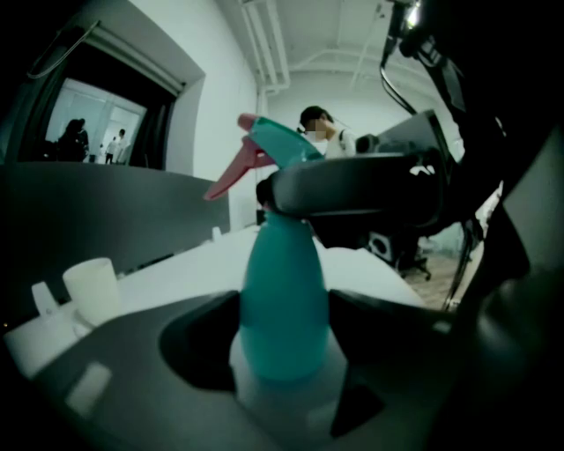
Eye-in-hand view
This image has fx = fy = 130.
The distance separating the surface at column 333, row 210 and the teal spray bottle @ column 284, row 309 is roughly 5.8 cm.
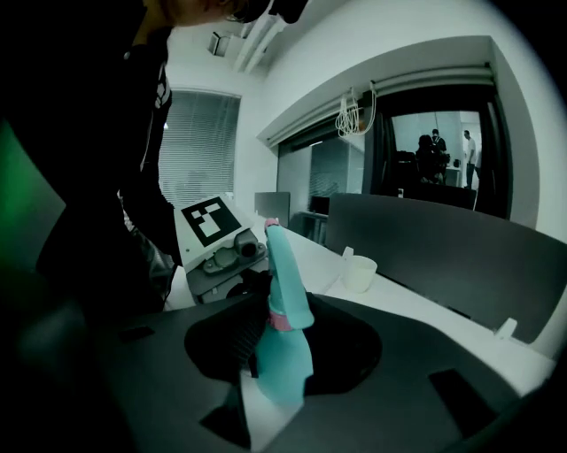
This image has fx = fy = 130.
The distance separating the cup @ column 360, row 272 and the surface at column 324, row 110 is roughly 115.1 cm.
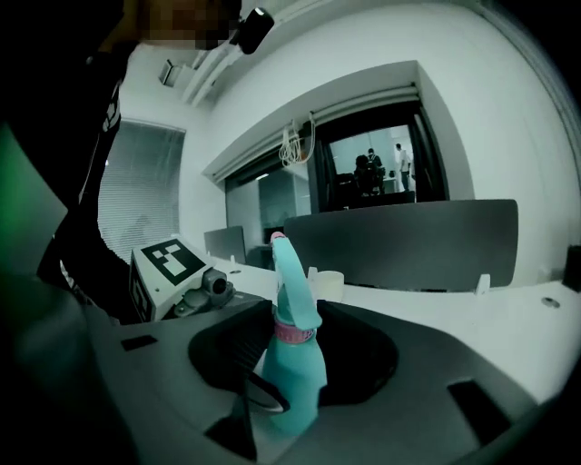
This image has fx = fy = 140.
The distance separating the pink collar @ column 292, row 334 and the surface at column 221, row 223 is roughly 193.7 cm.
